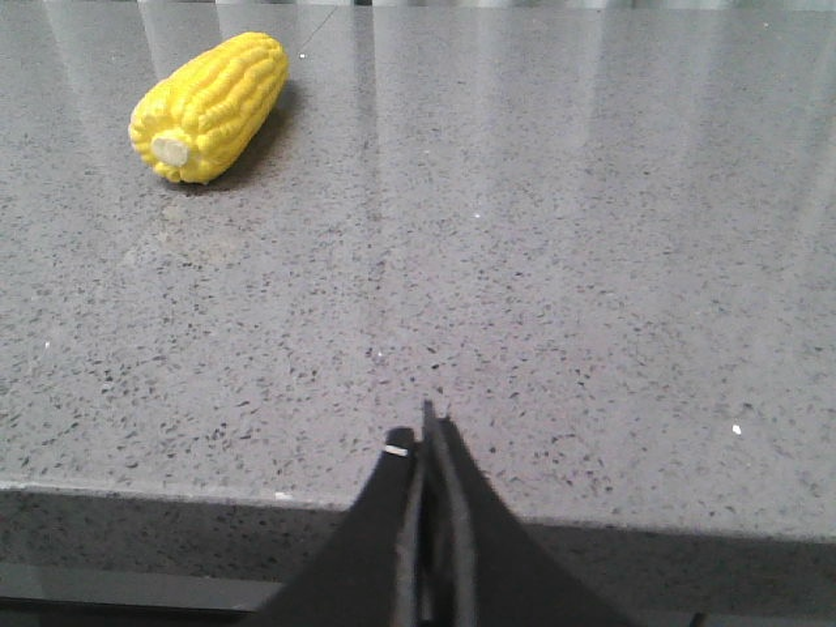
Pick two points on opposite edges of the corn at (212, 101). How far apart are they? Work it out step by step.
Real size ≈ 5.0 cm
Edges: (179, 68), (250, 139)
Apparent size = √((250 − 179)² + (139 − 68)²) = 100 px
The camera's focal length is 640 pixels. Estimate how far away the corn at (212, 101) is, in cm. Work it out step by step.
Distance = focal length × real size / apparent size = 640 × 5.0 / 100 = 32.0 cm
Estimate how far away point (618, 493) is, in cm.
17.3
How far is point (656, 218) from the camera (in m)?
0.298
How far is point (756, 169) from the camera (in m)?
0.341
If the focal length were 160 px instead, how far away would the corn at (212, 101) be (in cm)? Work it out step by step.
Distance = focal length × real size / apparent size = 160 × 5.0 / 100 = 8.0 cm
